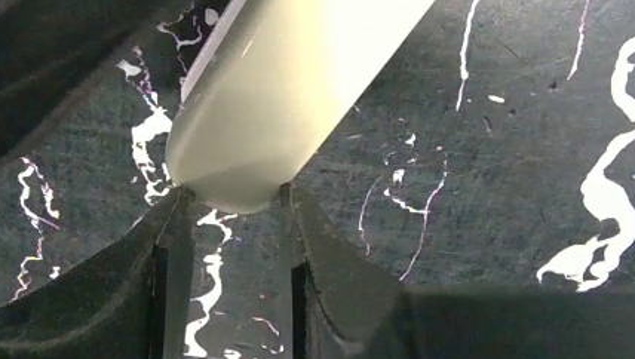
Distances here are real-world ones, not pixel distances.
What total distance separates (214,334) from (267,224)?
0.061 meters

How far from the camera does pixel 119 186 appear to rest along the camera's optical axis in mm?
197

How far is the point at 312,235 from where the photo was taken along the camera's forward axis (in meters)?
0.110

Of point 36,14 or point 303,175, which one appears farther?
point 303,175

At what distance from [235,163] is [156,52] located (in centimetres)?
4.8

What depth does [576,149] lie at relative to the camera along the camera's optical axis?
0.190 m

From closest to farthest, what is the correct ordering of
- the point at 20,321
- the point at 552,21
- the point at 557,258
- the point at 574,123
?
1. the point at 20,321
2. the point at 552,21
3. the point at 574,123
4. the point at 557,258

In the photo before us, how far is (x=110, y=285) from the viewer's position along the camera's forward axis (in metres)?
0.086

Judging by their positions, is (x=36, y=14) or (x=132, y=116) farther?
(x=132, y=116)

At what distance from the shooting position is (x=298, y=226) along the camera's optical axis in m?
0.115

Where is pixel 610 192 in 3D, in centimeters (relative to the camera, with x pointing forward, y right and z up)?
(20.0, 8.7, -0.3)

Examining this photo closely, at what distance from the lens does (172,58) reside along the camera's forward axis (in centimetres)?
16.8

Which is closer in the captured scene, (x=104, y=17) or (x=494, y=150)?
(x=104, y=17)

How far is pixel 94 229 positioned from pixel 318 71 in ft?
0.387

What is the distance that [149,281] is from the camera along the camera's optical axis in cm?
9.3

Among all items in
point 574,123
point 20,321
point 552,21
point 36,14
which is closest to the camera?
point 20,321

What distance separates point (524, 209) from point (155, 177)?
11.4cm

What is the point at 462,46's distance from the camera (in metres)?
0.168

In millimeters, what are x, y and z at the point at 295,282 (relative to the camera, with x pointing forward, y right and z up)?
(96, -3, -15)

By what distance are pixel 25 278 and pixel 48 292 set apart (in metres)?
0.157

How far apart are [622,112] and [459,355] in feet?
0.553

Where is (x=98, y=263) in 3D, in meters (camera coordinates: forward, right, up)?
(0.096, -0.033, -0.013)

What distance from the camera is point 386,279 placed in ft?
0.300
